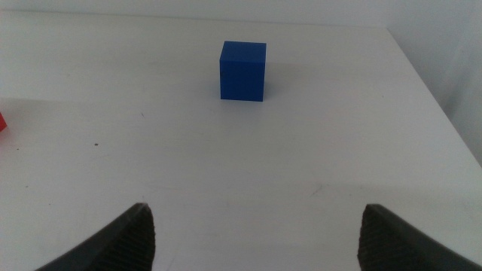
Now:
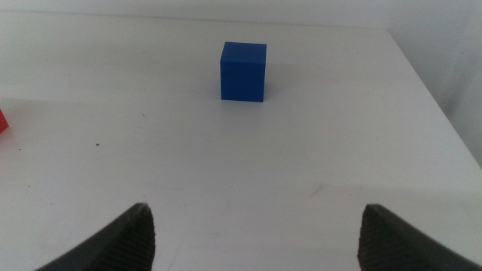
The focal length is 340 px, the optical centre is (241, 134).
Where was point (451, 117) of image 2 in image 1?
[451, 116]
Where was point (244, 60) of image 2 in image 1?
[243, 59]
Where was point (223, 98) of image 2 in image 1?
[222, 97]
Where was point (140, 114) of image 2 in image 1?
[139, 113]
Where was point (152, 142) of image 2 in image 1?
[151, 142]
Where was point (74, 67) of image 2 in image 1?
[73, 66]
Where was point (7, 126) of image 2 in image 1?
[5, 126]
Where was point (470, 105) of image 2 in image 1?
[470, 104]
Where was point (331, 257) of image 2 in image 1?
[331, 258]
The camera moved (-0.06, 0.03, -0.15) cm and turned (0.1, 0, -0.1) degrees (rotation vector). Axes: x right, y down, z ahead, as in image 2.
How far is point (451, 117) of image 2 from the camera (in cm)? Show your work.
Match in image 1: (451, 116)
Lens distortion: small
Without the rotation = (451, 116) rotated by (-0.1, 0, 0.1) degrees = (451, 117)
Disparity in x = 451 - 451 = 0 px, too small to triangulate
Depth by eye ~ 64.1 cm
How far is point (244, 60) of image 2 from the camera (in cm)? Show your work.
Match in image 1: (243, 59)
Lens distortion: small
Without the rotation = (243, 59) rotated by (-0.1, 0, 0.1) degrees = (243, 60)
Disparity in x = 243 - 244 = -1 px, too small to triangulate
Depth by eye ~ 38.3 cm
